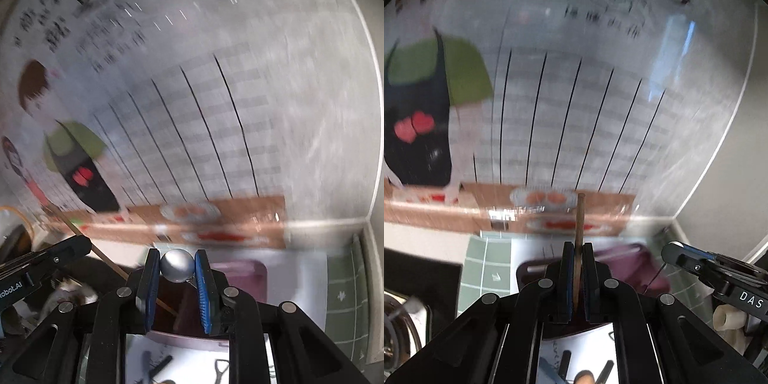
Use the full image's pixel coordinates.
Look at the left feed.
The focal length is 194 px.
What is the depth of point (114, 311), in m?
0.064
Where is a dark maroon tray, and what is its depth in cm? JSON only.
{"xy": [244, 275], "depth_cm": 19.6}
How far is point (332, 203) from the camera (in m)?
0.211
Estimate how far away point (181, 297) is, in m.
0.217
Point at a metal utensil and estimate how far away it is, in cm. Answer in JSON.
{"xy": [177, 264], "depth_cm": 11.4}
